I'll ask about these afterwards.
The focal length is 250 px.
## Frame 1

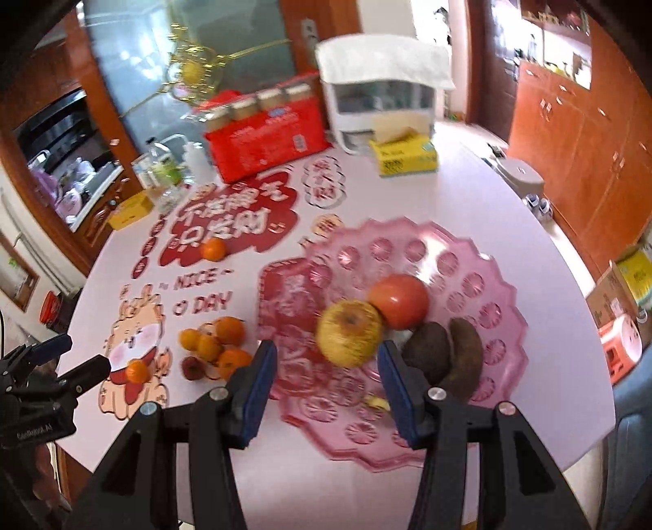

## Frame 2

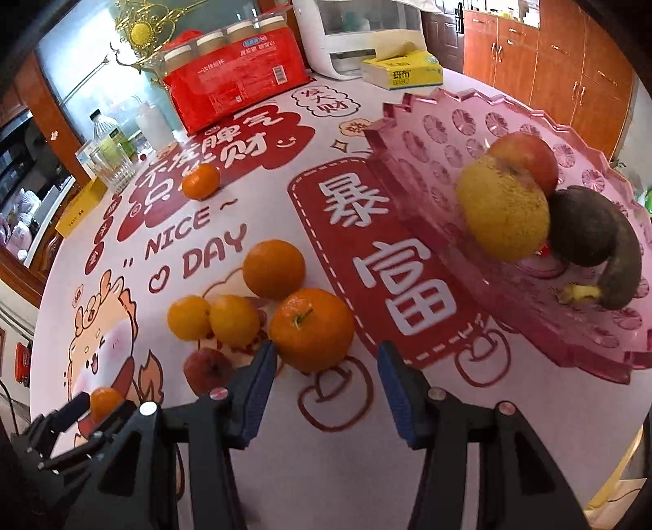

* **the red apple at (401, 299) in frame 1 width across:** 56 mm.
